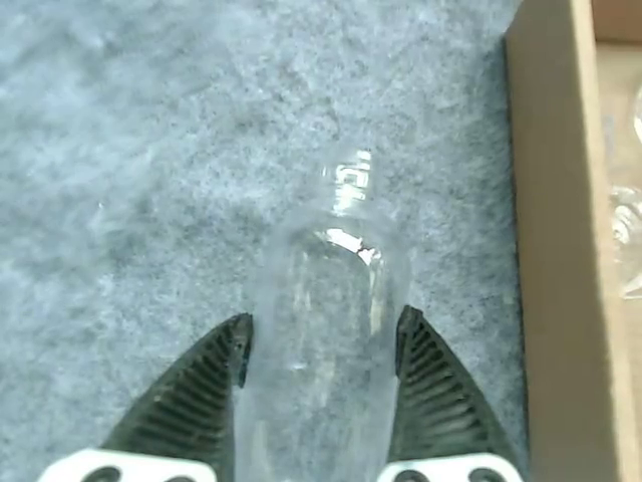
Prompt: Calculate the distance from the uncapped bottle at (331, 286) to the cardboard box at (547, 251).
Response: 6.4 centimeters

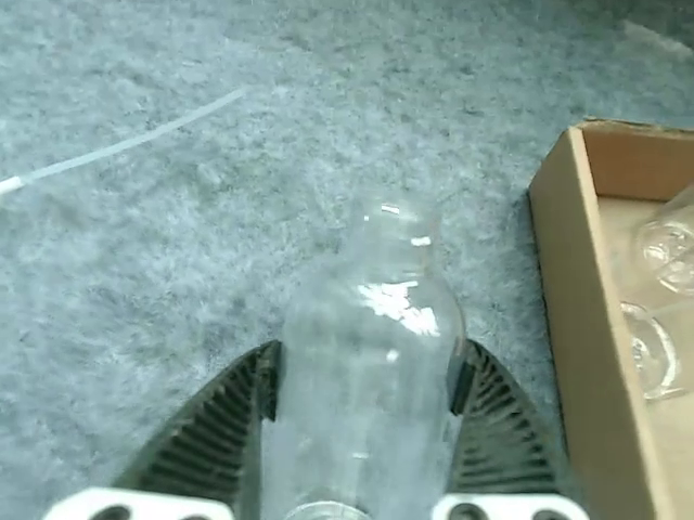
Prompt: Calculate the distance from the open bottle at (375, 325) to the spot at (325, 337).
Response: 1.4 centimeters

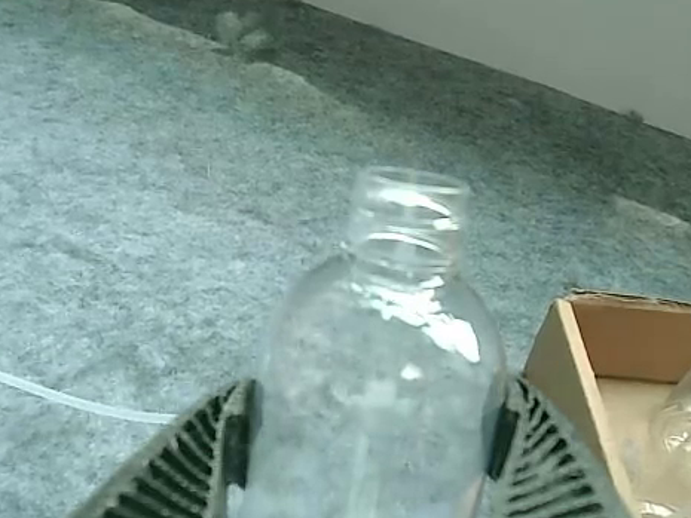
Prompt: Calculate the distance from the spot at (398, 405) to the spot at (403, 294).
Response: 1.9 centimeters

